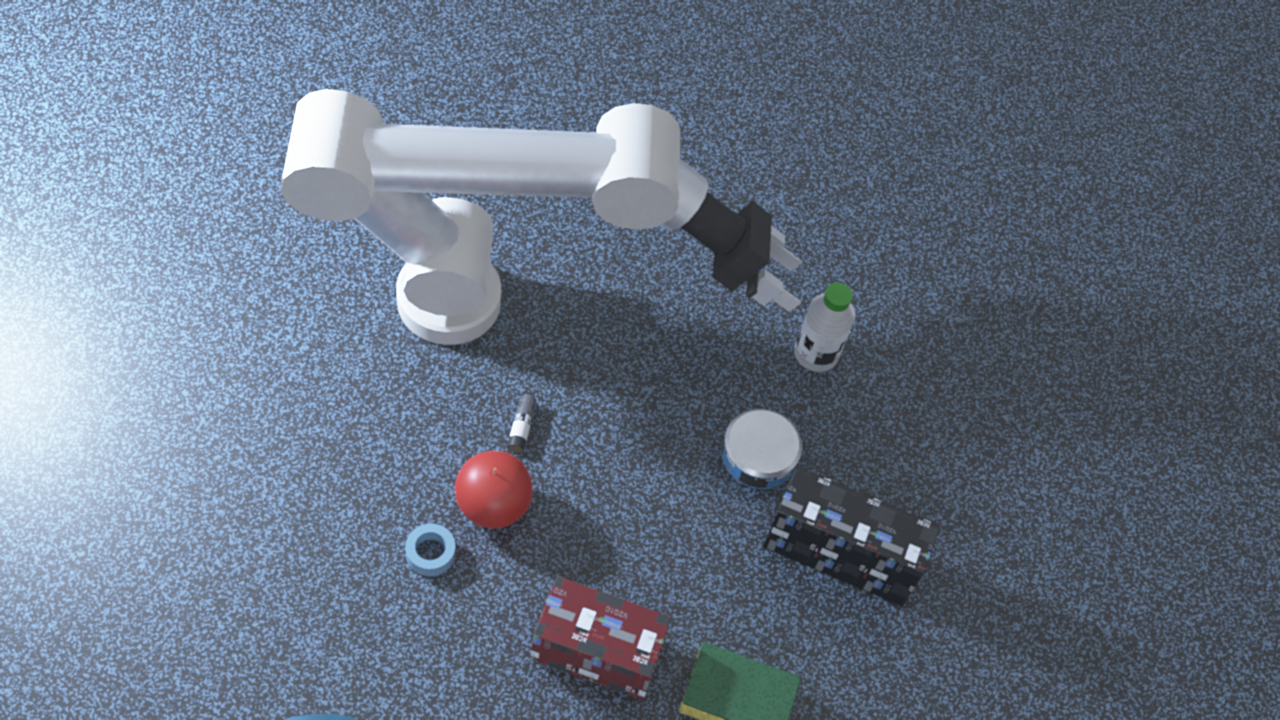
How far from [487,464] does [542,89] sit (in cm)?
57.8

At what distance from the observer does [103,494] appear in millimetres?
1604

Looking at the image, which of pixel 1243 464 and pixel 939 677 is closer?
pixel 939 677

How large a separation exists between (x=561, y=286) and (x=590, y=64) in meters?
0.35

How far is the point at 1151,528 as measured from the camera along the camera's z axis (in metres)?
1.71

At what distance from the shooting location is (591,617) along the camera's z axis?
4.977 ft

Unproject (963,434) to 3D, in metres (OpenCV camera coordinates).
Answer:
(0.367, 0.085, 1.749)

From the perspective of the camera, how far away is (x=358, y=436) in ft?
5.47

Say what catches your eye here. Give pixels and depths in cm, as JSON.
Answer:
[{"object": "box", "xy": [599, 637], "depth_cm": 150.7}]

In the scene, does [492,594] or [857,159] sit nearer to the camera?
[492,594]

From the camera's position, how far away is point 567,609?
151.9 centimetres

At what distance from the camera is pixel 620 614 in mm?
1522

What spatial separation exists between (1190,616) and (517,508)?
28.87 inches

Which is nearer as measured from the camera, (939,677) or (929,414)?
(939,677)

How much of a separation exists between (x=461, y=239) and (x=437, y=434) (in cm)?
21.4

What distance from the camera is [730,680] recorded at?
5.042ft

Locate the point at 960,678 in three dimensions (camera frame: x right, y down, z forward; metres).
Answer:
(0.332, 0.330, 1.596)

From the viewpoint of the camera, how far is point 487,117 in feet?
6.28
